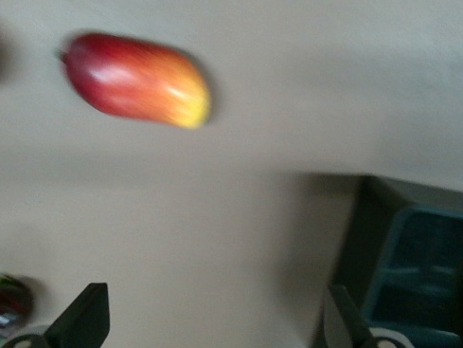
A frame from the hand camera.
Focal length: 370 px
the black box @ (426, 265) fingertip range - 307mm
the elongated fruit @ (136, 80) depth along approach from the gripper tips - 124mm
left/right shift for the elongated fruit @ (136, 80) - left 68mm
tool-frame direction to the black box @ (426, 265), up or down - down
